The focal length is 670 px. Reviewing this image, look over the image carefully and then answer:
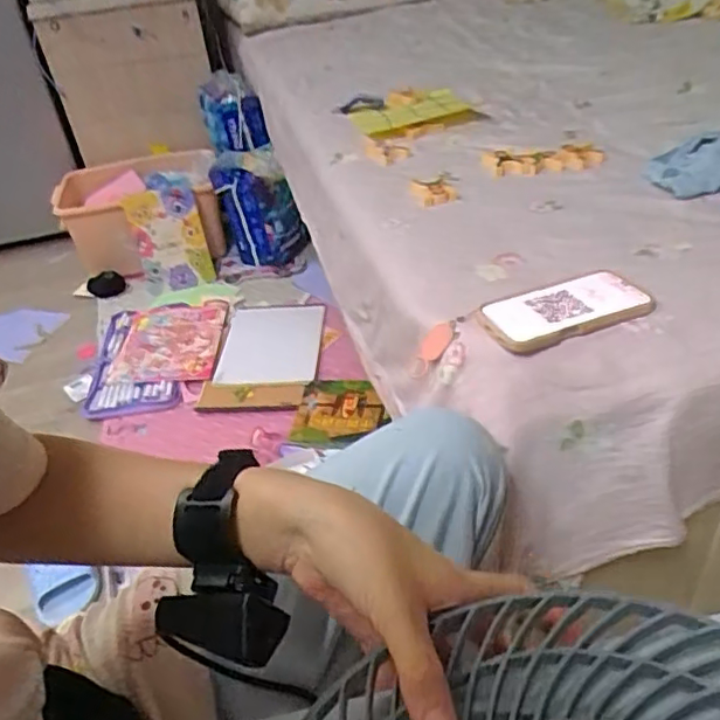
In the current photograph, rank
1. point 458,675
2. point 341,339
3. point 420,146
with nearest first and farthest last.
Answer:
point 458,675 < point 420,146 < point 341,339

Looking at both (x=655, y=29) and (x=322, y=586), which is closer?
(x=322, y=586)

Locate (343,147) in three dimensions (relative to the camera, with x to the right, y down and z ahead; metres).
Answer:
(-0.027, -0.339, 1.073)

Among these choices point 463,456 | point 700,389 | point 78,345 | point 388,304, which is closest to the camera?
point 463,456

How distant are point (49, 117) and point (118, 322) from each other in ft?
2.283

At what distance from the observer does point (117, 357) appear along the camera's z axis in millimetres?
1468

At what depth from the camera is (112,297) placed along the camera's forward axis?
173.1cm

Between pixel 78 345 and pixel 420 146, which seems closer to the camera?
pixel 420 146

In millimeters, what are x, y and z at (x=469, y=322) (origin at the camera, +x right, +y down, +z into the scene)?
(104, -36, 642)

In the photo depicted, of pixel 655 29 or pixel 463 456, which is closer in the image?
pixel 463 456

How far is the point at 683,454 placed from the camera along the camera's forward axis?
0.624 m

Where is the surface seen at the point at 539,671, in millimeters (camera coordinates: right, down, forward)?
(80, 138, 299)

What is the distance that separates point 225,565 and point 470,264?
46.5 cm

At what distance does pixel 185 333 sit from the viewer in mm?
1512

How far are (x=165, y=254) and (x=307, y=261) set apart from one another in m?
0.358

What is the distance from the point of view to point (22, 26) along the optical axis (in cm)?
177.6

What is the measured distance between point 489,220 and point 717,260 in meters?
0.254

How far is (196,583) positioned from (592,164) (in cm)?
78.7

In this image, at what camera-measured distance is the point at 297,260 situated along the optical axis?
165.7cm

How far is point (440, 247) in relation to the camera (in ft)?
2.514

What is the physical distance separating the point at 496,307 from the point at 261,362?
1.079 metres

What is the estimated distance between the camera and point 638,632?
0.295m

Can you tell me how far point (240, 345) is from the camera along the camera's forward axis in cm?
167.1
